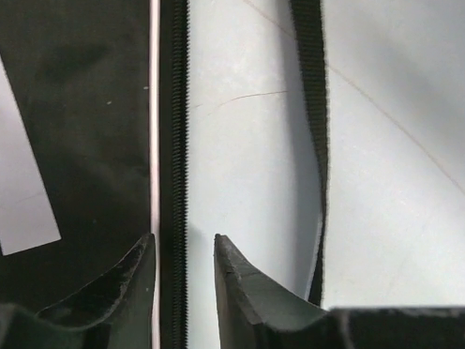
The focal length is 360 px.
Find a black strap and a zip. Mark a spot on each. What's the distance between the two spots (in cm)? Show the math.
Black strap: at (304, 7), depth: about 15.3 cm
Zip: at (172, 81), depth: about 15.2 cm
Gap across the image: about 6.4 cm
Depth gap = 15.3 - 15.2 = 0.1 cm
Straight-line distance = sqrt(gap across the image^2 + depth gap^2) = sqrt(6.4^2 + 0.1^2) = 6.4 cm
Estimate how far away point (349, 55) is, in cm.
16.0
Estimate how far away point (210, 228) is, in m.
0.168
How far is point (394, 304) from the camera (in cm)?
17.7
